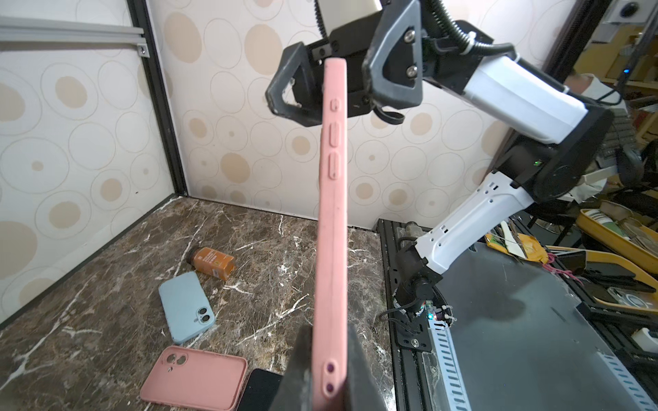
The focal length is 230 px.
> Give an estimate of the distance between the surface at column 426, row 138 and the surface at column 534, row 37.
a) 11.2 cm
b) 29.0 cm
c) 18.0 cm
b
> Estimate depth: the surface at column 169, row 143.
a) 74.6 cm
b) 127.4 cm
a
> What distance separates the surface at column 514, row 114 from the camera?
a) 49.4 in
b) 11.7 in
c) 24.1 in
b
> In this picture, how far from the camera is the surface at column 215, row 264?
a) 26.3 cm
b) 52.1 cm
b
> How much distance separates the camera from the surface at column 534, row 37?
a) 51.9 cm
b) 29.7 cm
a
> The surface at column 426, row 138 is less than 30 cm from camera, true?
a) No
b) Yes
a
